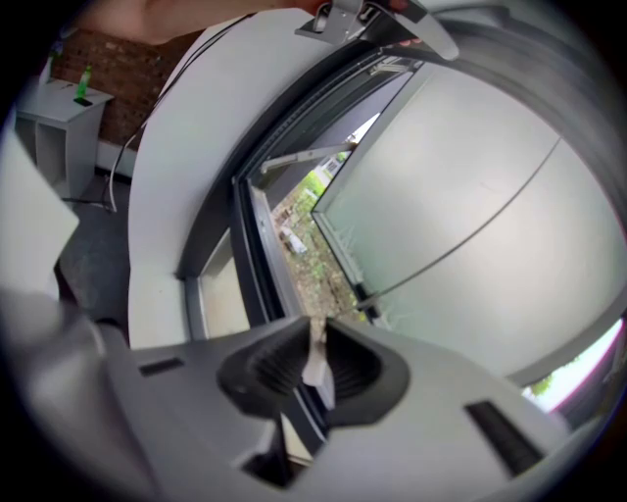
additional distance the spot at (333, 217) beyond the spot at (353, 272) ... 87 mm.
the spot at (260, 306) distance to camera ... 212 mm.
range to the spot at (217, 175) ... 377 mm.
the spot at (298, 179) range from camera ... 537 mm.
depth of the spot at (327, 236) ... 536 mm.
est. distance the spot at (223, 164) to the spot at (333, 217) ... 416 mm.
the spot at (223, 164) depth value ... 360 mm.
